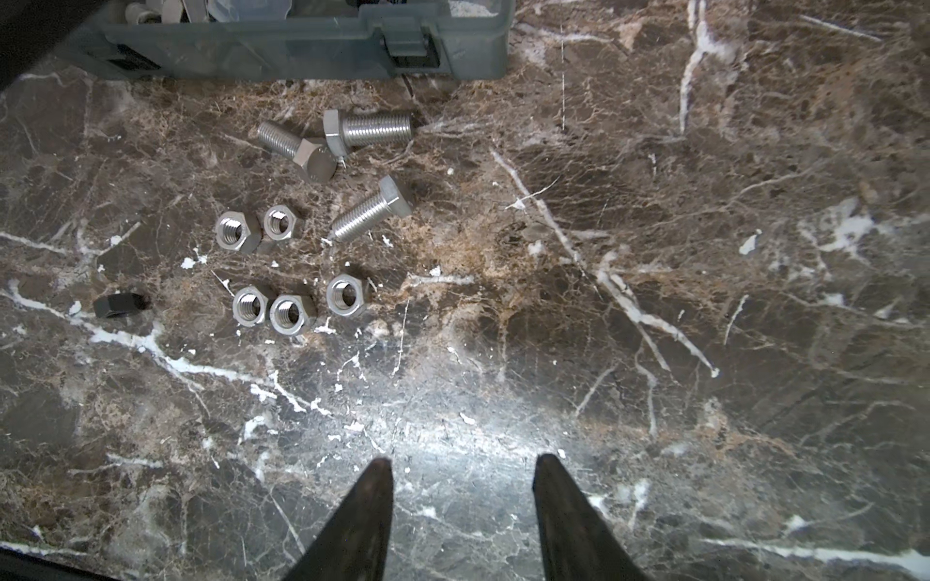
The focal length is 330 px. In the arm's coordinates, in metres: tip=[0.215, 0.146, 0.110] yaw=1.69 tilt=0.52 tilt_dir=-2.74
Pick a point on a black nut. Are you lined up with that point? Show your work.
Black nut: at (124, 303)
Where the gripper would land: (492, 385)
Error right in the image: about -0.247 m
Error up in the image: about 0.044 m
Image right, in the arm's axes = (cos(yaw), sin(yaw)) = (cos(1.69), sin(1.69)) = (-0.119, 0.993)
Image up, in the arm's axes = (-sin(yaw), cos(yaw)) = (-0.993, -0.119)
Move = error right * image right + error up * image up = -0.247 * (-0.119, 0.993) + 0.044 * (-0.993, -0.119) = (-0.014, -0.251) m
Goal = tip + move = (0.215, 0.146) + (-0.014, -0.251) = (0.201, -0.105) m
Length of the move = sqrt((-0.014)^2 + (-0.251)^2) = 0.251 m
Lined up (within 0.02 m)? 0.251 >= 0.02, so no
